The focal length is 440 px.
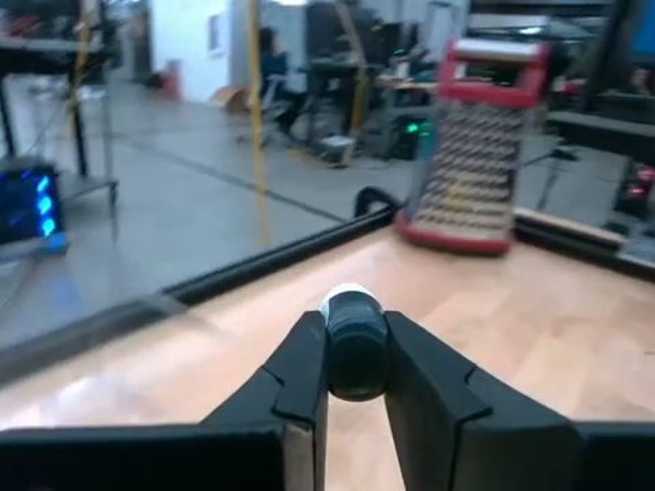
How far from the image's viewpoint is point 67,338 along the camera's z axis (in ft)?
1.046

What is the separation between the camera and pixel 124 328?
1.171 feet

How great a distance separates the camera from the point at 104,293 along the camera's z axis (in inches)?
13.02

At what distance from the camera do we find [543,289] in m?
0.513

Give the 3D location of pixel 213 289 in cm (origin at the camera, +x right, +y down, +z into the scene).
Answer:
(-11.2, 4.3, 42.8)

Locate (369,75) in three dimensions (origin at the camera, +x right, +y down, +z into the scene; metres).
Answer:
(0.418, -1.731, 4.535)

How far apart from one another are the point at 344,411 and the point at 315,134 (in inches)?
186.05

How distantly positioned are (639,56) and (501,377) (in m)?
0.844

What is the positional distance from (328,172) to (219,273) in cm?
385.0

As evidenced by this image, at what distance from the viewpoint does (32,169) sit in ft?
6.827

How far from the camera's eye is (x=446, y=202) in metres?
0.567

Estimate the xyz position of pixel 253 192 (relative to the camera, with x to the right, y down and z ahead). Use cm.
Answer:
(-59.1, -41.5, 348.5)

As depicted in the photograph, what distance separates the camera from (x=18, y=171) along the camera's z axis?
80.49 inches

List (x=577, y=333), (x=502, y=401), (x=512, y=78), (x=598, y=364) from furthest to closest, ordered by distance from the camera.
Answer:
(x=512, y=78) → (x=577, y=333) → (x=598, y=364) → (x=502, y=401)

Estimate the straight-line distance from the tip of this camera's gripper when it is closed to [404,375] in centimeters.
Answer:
3.0

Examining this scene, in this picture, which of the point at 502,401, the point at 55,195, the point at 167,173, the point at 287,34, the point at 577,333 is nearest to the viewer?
the point at 502,401

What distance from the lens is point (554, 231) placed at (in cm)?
65.9

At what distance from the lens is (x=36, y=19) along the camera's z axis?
236.8 cm

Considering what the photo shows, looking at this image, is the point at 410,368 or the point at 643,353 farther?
the point at 643,353

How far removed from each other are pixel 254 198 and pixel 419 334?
132.62 inches

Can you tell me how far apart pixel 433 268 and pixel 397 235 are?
103 millimetres

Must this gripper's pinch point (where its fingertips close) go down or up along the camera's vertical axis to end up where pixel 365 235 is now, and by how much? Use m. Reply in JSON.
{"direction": "up", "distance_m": 0.034}

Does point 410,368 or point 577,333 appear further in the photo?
point 577,333

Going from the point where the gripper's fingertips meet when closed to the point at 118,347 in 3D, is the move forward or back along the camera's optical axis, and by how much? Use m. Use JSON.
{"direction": "forward", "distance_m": 0.232}

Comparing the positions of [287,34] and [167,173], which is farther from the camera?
[287,34]

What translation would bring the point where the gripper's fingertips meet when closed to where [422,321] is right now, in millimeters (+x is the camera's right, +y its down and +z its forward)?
(85, 52, 317)
